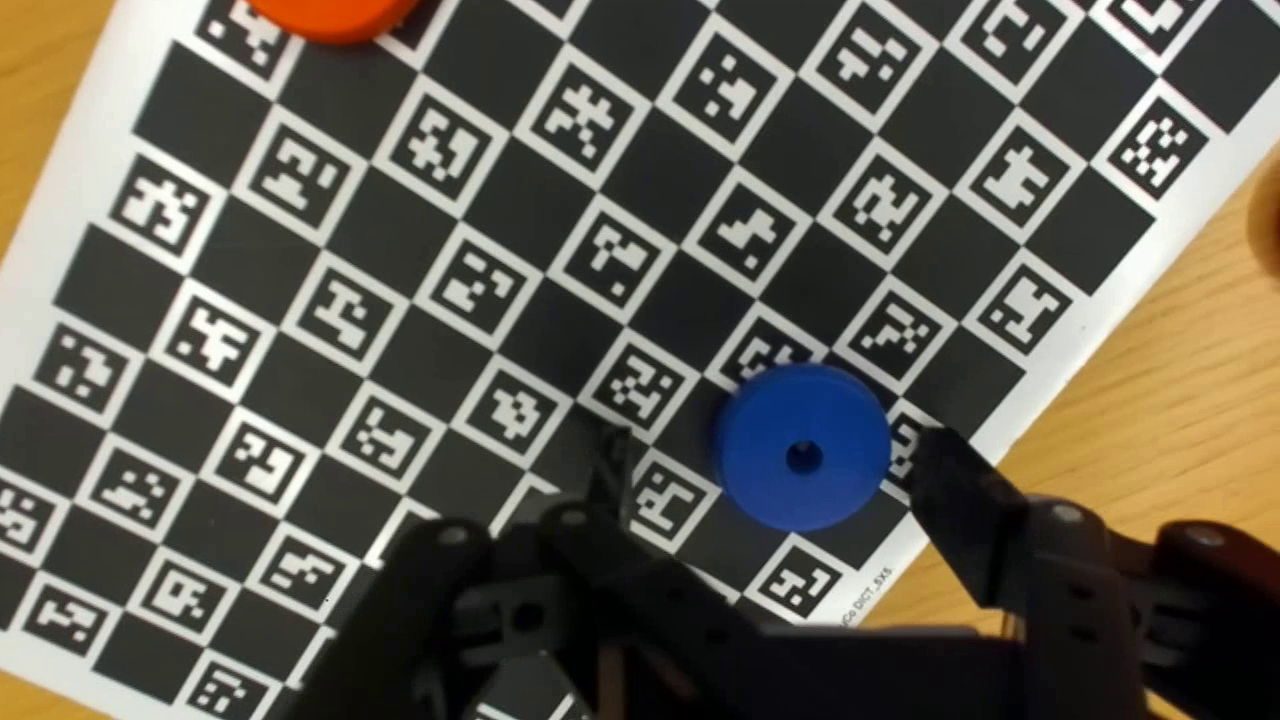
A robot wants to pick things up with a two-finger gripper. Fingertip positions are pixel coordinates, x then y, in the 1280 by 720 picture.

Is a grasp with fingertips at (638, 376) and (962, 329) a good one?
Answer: No

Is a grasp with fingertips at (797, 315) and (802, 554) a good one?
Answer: Yes

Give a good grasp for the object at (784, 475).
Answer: [[680, 507], [919, 371]]

